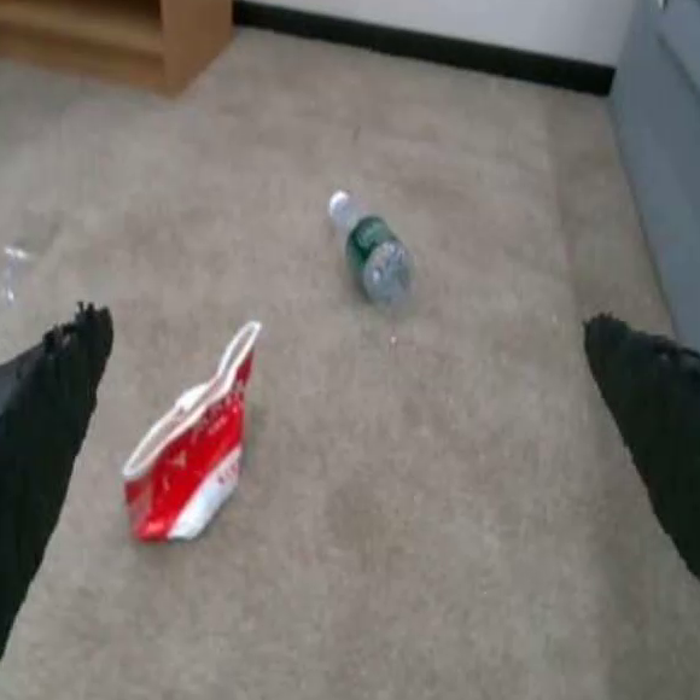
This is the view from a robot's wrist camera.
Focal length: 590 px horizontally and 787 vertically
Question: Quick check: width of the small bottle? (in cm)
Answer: The small bottle: about 5.8 centimeters.

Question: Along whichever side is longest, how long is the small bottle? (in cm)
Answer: That's around 16.3 centimeters.

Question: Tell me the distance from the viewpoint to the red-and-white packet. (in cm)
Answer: Its depth is about 48.9 centimeters.

